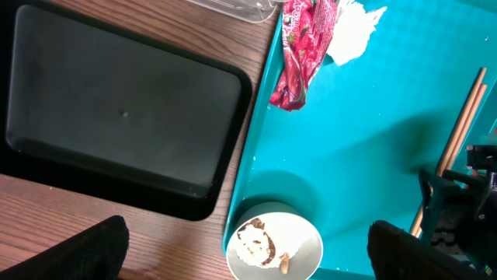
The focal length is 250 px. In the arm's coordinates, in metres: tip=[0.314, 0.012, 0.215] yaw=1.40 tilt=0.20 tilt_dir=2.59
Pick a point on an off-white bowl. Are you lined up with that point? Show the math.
Off-white bowl: pixel (273, 211)
Going straight down, the gripper lands at: (235, 120)
Gap right in the picture ≈ 0.046 m
Gap up in the picture ≈ -0.108 m
Picture right, in the arm's axes = (cos(yaw), sin(yaw)) = (cos(1.40), sin(1.40)) = (0.170, 0.985)
Picture up, in the arm's axes = (-sin(yaw), cos(yaw)) = (-0.985, 0.170)
Move = gap right × picture right + gap up × picture up = 0.046 × (0.170, 0.985) + (-0.108) × (-0.985, 0.170) = (0.114, 0.027) m
New position = tip + move = (0.314, 0.012) + (0.114, 0.027) = (0.428, 0.039) m
Distance to move = √(0.114² + 0.027²) = 0.117 m
Lined up (within 0.02 m)? 0.117 ≥ 0.02, so no
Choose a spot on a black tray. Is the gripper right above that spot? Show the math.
Black tray: pixel (123, 107)
Going straight down, the gripper lands at: (235, 120)
Gap right in the picture ≈ -0.131 m
Gap up in the picture ≈ 0.016 m
Picture right, in the arm's axes = (cos(yaw), sin(yaw)) = (cos(1.40), sin(1.40)) = (0.170, 0.985)
Picture up, in the arm's axes = (-sin(yaw), cos(yaw)) = (-0.985, 0.170)
Move = gap right × picture right + gap up × picture up = -0.131 × (0.170, 0.985) + 0.016 × (-0.985, 0.170) = (-0.038, -0.126) m
New position = tip + move = (0.314, 0.012) + (-0.038, -0.126) = (0.276, -0.114) m
Distance to move = √((-0.038)² + (-0.126)²) = 0.132 m
Lined up (within 0.02 m)? 0.132 ≥ 0.02, so no
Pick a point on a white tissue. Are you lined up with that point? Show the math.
White tissue: pixel (356, 22)
Going straight down, the gripper lands at: (235, 120)
Gap right in the picture ≈ 0.121 m
Gap up in the picture ≈ 0.106 m
Picture right, in the arm's axes = (cos(yaw), sin(yaw)) = (cos(1.40), sin(1.40)) = (0.170, 0.985)
Picture up, in the arm's axes = (-sin(yaw), cos(yaw)) = (-0.985, 0.170)
Move = gap right × picture right + gap up × picture up = 0.121 × (0.170, 0.985) + 0.106 × (-0.985, 0.170) = (-0.084, 0.137) m
New position = tip + move = (0.314, 0.012) + (-0.084, 0.137) = (0.230, 0.149) m
Distance to move = √((-0.084)² + 0.137²) = 0.161 m
Lined up (within 0.02 m)? 0.161 ≥ 0.02, so no
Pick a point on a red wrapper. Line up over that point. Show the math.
Red wrapper: pixel (309, 15)
Going straight down, the gripper lands at: (235, 120)
Gap right in the picture ≈ 0.076 m
Gap up in the picture ≈ 0.114 m
Picture right, in the arm's axes = (cos(yaw), sin(yaw)) = (cos(1.40), sin(1.40)) = (0.170, 0.985)
Picture up, in the arm's axes = (-sin(yaw), cos(yaw)) = (-0.985, 0.170)
Move = gap right × picture right + gap up × picture up = 0.076 × (0.170, 0.985) + 0.114 × (-0.985, 0.170) = (-0.099, 0.094) m
New position = tip + move = (0.314, 0.012) + (-0.099, 0.094) = (0.215, 0.106) m
Distance to move = √((-0.099)² + 0.094²) = 0.137 m
Already lined up (within 0.02 m)? 0.137 ≥ 0.02, so no
